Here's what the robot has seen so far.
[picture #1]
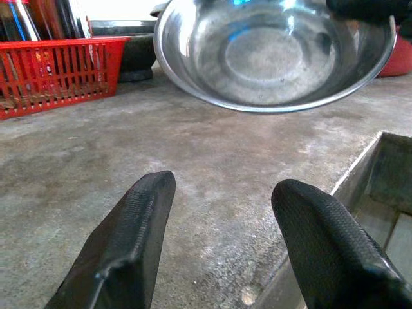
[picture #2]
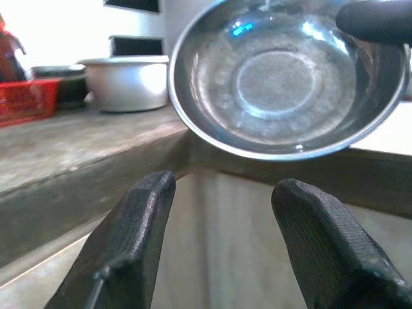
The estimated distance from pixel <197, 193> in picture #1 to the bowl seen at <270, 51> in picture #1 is 0.121 metres.
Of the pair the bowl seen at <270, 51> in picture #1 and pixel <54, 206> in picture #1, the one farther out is the bowl seen at <270, 51> in picture #1.
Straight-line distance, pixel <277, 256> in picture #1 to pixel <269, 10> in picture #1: 0.182 metres.
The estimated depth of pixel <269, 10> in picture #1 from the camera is 0.205 metres.
